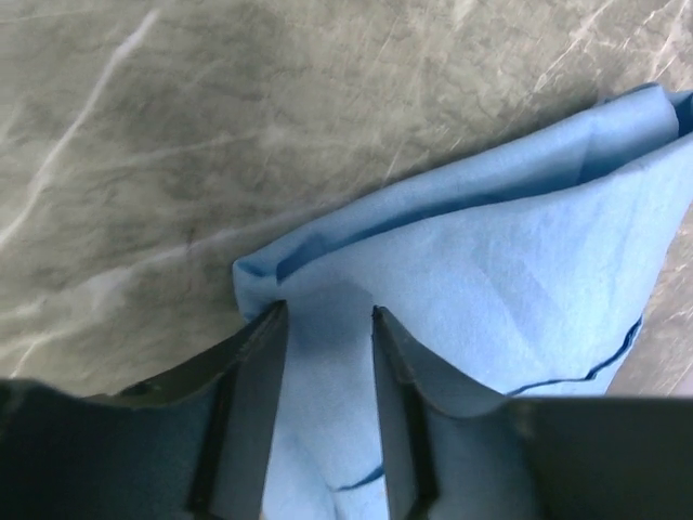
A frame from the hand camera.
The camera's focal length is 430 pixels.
What's the depth to the spot at pixel column 160, row 24? Answer in millimetres. Just the number.
99
What's the depth to the spot at pixel column 36, row 168? Answer in millimetres. Just the number.
100
What's the depth to the spot at pixel column 592, row 62? Answer in millimetres. Just the number.
180
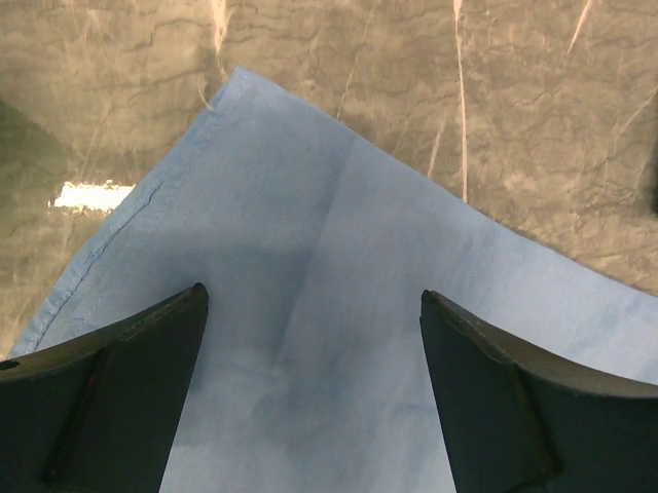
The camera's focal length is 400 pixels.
What's the depth to the spot at pixel column 135, row 348? Answer in millimetres. Just the number.
96
What's the depth to the spot at pixel column 612, row 63? Answer in millimetres. Just the number.
197
What's the depth to the spot at pixel column 104, row 55? Answer in millimetres. Just the number.
132
